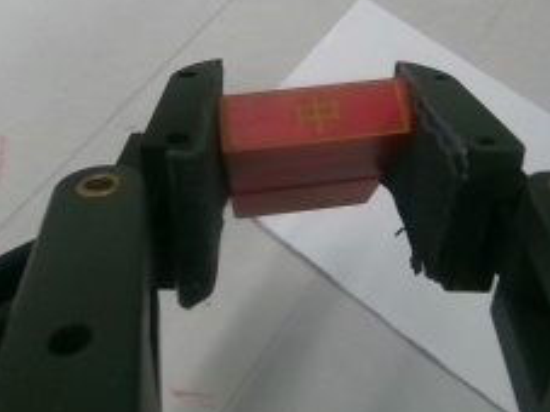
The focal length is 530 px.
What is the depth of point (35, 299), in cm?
5.7
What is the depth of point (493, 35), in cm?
21.9
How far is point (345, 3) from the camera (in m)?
0.220
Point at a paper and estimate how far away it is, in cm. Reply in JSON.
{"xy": [345, 238], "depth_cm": 17.8}
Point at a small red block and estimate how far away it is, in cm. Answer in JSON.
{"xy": [311, 139], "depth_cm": 9.6}
